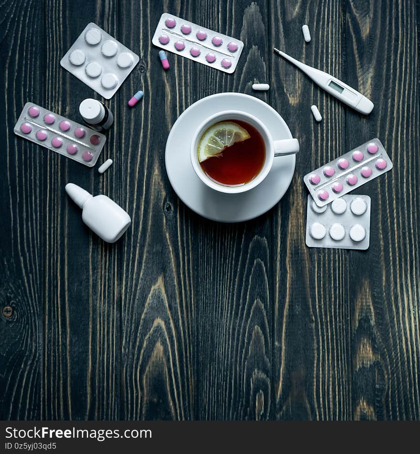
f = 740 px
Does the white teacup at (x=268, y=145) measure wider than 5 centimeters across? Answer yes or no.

Yes

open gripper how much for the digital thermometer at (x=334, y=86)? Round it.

I'd say 2 centimeters.

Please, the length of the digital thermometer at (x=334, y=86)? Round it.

Approximately 13 centimeters.

